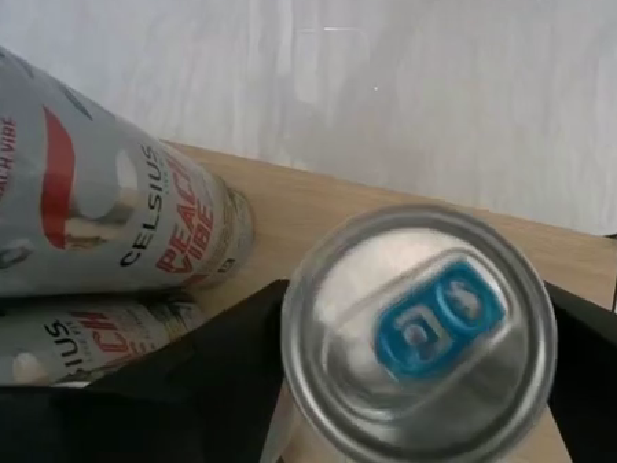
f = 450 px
Please estimate the fingertips' distance from the blue-tabbed Red Bull can at (418,333).
A. 31 mm
B. 15 mm

A.

